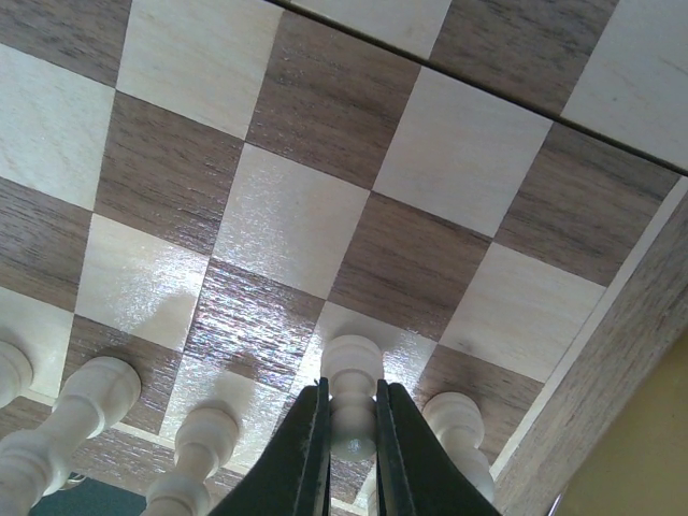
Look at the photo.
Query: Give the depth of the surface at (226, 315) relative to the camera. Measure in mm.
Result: 108
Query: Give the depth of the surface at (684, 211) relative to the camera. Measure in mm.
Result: 93
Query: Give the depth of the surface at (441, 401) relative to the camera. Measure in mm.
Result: 109
